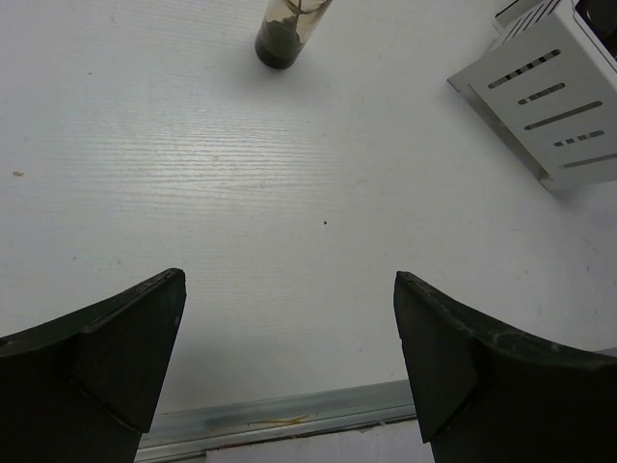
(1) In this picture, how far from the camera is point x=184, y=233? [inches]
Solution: 13.3 in.
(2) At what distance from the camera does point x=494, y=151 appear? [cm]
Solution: 43.8 cm.
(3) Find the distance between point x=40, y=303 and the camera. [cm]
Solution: 30.4 cm.
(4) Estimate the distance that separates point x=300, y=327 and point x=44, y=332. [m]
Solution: 0.295 m.
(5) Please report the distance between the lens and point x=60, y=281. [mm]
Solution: 308 mm.
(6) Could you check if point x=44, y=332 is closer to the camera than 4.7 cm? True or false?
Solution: False.
